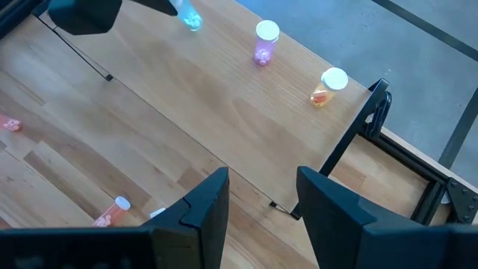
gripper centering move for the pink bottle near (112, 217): 24cm left, 22cm down
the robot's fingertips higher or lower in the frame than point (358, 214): higher
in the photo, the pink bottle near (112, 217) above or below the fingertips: below
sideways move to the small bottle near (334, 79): 9cm right
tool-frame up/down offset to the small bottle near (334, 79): 2cm up
